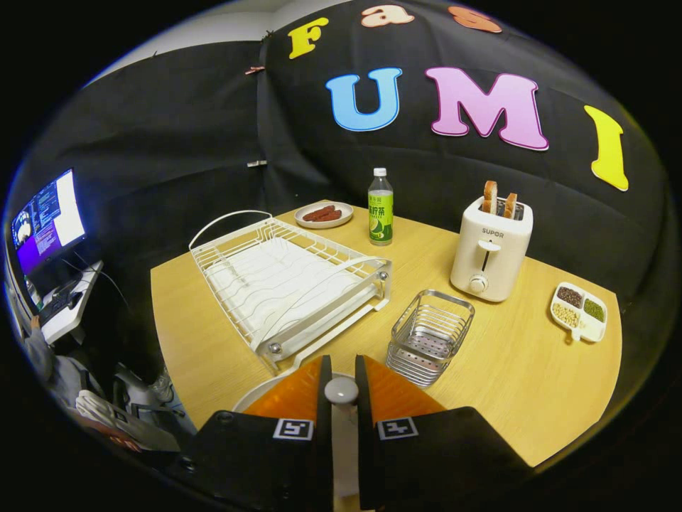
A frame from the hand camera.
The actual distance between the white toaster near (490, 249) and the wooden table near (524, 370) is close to 212 millimetres.
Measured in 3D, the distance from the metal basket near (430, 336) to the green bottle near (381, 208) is 332 millimetres.
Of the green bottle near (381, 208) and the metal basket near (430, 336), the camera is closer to the metal basket.
